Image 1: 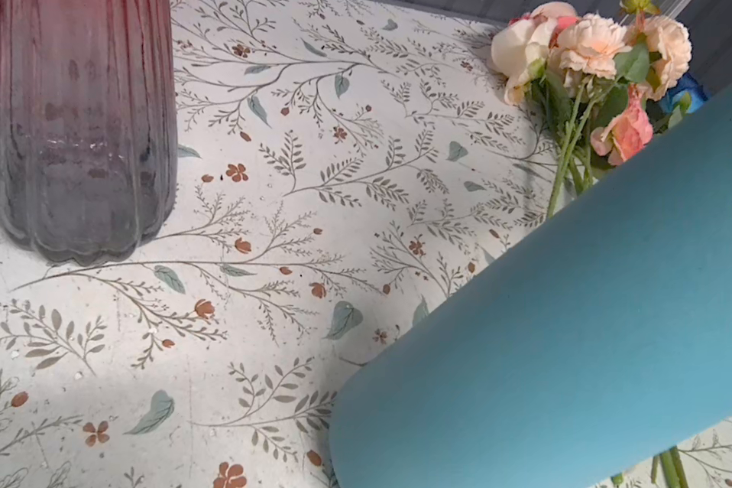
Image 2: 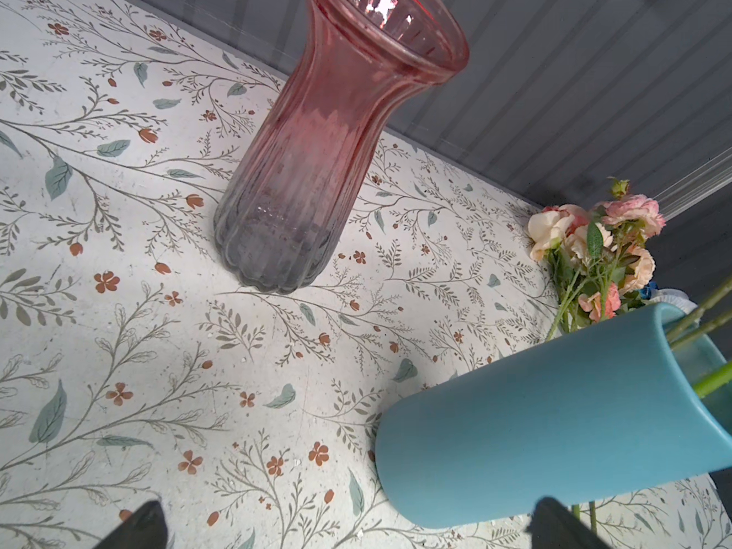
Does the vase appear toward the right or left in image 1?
Left.
